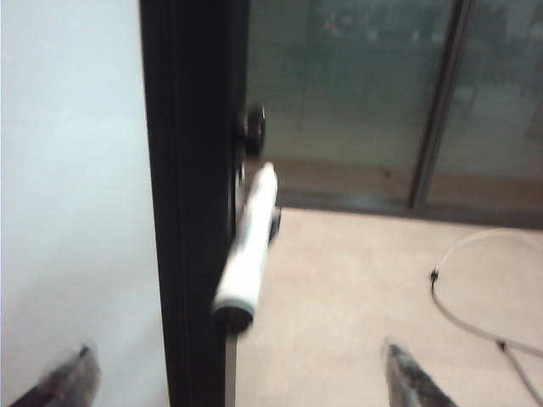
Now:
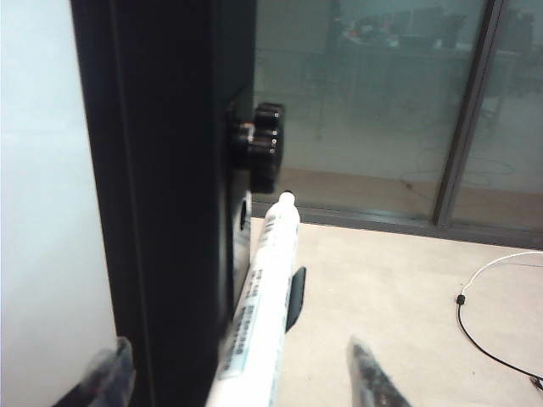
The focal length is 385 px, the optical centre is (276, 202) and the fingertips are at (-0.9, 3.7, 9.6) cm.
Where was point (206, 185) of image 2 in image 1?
[221, 154]
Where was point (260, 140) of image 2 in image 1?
[252, 130]
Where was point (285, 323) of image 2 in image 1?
[267, 243]
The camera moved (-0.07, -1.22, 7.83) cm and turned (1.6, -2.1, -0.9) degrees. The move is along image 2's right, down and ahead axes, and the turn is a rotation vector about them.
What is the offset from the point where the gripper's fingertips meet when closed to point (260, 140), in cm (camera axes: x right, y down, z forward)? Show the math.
In image 1: (252, 130)
Lens distortion: small
With the camera's turn undone = (252, 130) rotated by (-1.6, 2.1, 0.9) degrees = (267, 141)
Parallax in x = 267 - 260 = 7 px, too small to triangulate
Estimated depth: about 8.4 cm
Right of the camera = (x - centre x) * depth / focal length = (260 - 276) * 8.4 / 385 = -0.3 cm
Down from the camera = (y - centre y) * depth / focal length = (140 - 202) * 8.4 / 385 = -1.4 cm
From the fingertips = (right, down, depth) - fingertips = (-0.3, -1.4, 8.4) - (-0.9, 3.7, 9.6) = (0.6, -5.1, -1.2) cm
If I closed now, would that point be between the fingertips? no
